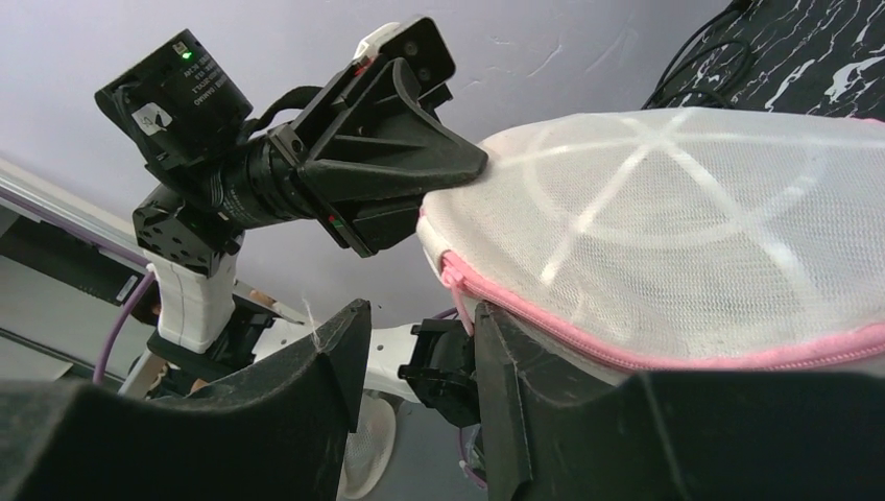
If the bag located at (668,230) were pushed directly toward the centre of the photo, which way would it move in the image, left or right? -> left
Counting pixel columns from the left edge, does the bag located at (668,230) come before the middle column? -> no
